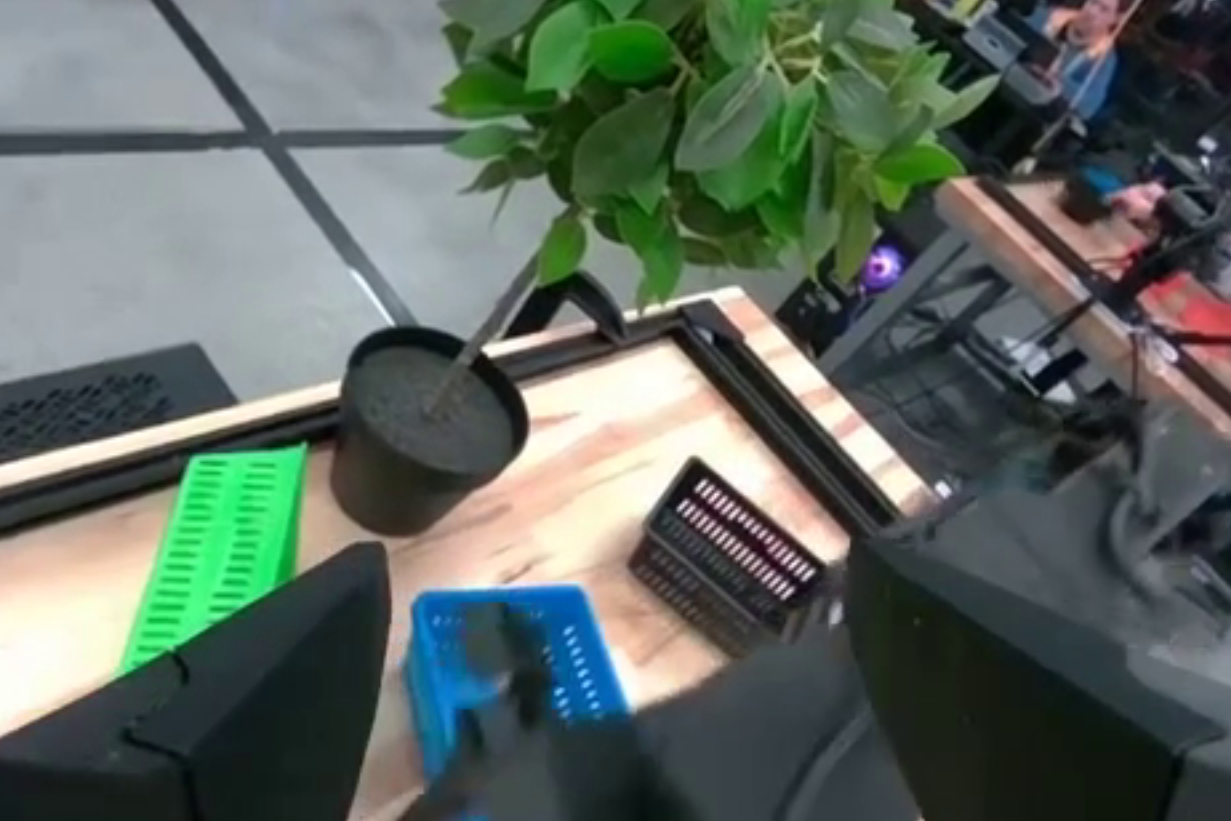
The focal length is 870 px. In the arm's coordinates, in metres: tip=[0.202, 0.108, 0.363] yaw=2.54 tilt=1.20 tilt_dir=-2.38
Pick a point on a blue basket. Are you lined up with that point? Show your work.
Blue basket: at (598, 689)
Where the gripper would land if lowered straight down: below the image
Offset right in the image: about 0.197 m
Offset up in the image: about 0.194 m
Image right, in the arm's axes = (cos(yaw), sin(yaw)) = (cos(2.54), sin(2.54)) = (-0.824, 0.566)
Image up, in the arm's axes = (-sin(yaw), cos(yaw)) = (-0.566, -0.824)
Move = offset right * image right + offset up * image up = 0.197 * (-0.824, 0.566) + 0.194 * (-0.566, -0.824) = (-0.272, -0.048) m
Target = tip + move = (0.202, 0.108) + (-0.272, -0.048) = (-0.070, 0.060) m
Distance to move = sqrt((-0.272)^2 + (-0.048)^2) = 0.276 m
Lined up (within 0.02 m)? 0.276 >= 0.02, so no
